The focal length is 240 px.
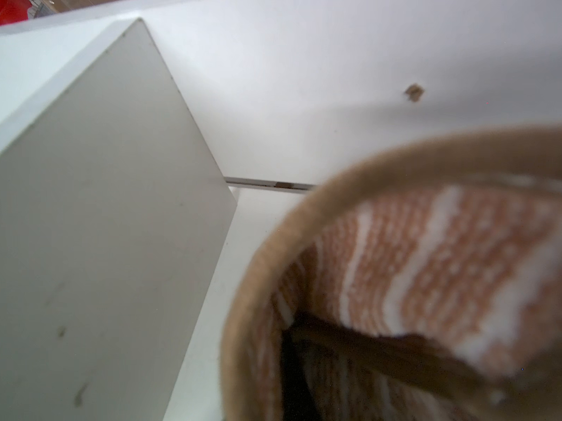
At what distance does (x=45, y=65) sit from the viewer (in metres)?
0.099

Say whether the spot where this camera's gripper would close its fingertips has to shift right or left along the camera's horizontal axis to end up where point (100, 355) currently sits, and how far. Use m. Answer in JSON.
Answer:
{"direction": "left", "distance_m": 0.054}

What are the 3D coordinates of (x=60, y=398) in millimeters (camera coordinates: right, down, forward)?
(-61, 48, 62)

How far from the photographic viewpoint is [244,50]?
7.9 cm

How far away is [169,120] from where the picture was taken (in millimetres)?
90

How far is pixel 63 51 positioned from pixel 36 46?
0.015m

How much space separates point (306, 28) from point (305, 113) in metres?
0.029

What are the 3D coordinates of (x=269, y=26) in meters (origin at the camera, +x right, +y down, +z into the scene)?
(-0.004, -0.052, 0.072)

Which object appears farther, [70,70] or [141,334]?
[141,334]

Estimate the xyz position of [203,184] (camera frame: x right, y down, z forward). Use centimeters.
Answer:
(-4.0, -1.2, 11.7)

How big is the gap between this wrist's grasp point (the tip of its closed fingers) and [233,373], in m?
0.027

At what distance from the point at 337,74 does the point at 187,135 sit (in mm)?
65

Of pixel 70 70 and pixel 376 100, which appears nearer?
pixel 70 70

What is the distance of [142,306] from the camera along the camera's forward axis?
8.9cm

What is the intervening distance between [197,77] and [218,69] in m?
0.010

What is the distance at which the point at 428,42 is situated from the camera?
0.066 m

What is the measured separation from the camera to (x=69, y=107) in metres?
0.059

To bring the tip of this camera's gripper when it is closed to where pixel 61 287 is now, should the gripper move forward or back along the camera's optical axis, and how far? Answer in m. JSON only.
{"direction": "back", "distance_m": 0.035}

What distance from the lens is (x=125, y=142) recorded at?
0.244 feet

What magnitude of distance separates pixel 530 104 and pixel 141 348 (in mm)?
152

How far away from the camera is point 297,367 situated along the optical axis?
0.074 meters

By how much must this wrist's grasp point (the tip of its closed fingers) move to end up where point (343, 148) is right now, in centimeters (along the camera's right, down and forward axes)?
(3.3, -7.6, 1.1)

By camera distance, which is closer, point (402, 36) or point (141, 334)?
point (402, 36)

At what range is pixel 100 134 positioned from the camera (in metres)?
0.067

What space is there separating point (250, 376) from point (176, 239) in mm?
61
